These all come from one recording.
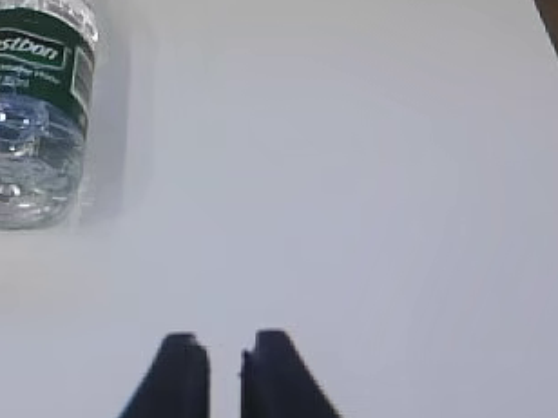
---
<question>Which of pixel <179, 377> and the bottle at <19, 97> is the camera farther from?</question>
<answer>the bottle at <19, 97></answer>
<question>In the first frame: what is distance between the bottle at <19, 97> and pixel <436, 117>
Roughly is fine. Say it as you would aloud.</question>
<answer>two hundred seventeen millimetres</answer>
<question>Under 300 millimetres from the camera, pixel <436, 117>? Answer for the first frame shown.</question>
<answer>no</answer>
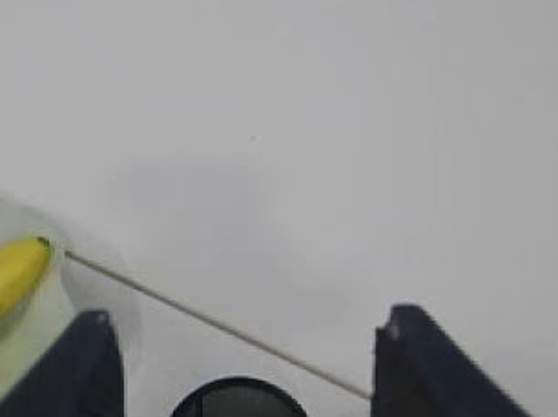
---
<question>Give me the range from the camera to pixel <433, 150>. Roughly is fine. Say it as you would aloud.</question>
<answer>seven hundred forty-six millimetres</answer>
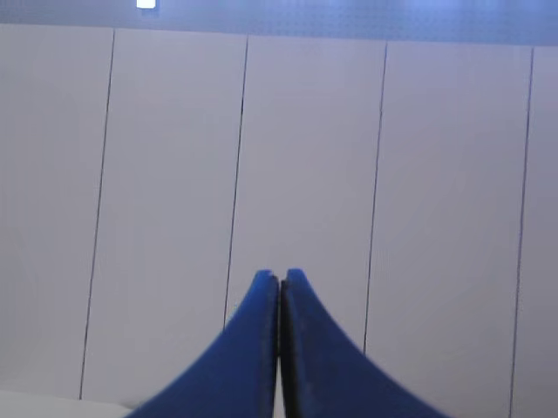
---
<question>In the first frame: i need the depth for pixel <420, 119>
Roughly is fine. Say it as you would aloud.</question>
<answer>four hundred sixty-six millimetres</answer>
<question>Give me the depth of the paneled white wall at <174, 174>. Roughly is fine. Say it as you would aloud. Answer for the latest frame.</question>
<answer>one thousand one hundred forty-six millimetres</answer>
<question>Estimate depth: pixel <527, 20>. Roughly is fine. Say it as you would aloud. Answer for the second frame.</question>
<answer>eight hundred forty-three millimetres</answer>
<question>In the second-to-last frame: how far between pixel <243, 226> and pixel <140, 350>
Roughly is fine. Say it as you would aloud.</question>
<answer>one hundred twenty-seven millimetres</answer>
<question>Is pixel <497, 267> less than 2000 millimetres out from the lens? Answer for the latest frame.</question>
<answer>yes</answer>
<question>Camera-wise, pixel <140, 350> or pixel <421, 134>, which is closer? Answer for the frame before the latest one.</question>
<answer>pixel <140, 350></answer>
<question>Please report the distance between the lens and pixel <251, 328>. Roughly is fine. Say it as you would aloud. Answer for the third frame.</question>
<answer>eighty-seven millimetres</answer>
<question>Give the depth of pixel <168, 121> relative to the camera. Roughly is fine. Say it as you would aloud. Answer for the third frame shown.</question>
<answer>one thousand one hundred forty-two millimetres</answer>
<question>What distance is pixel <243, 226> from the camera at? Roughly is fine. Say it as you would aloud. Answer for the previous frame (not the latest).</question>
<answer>six hundred ninety-three millimetres</answer>
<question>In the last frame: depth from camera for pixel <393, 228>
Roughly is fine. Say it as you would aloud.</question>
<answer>one thousand one hundred millimetres</answer>
